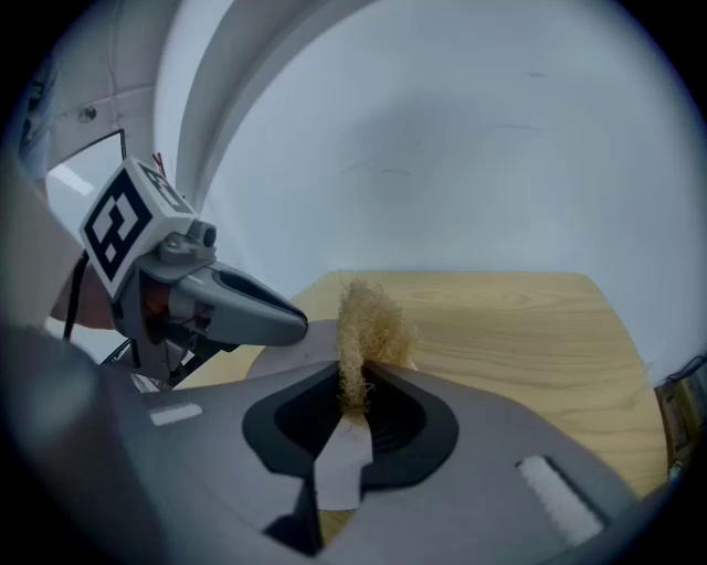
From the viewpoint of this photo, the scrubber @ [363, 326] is 11.4 cm away.
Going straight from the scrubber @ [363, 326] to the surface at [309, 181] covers 40.2 cm.
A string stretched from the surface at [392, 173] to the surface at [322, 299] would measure 29.2 cm.
